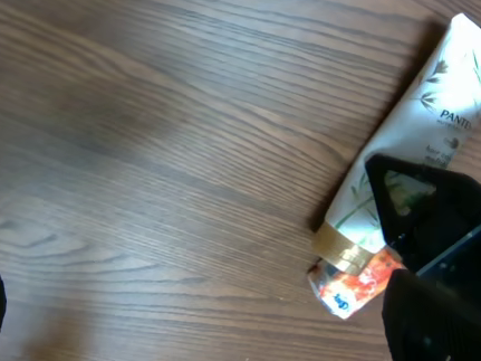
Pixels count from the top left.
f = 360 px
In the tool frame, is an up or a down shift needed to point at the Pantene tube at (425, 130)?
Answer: You'd move down.
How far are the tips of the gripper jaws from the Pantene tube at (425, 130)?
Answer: It's 26.9cm.
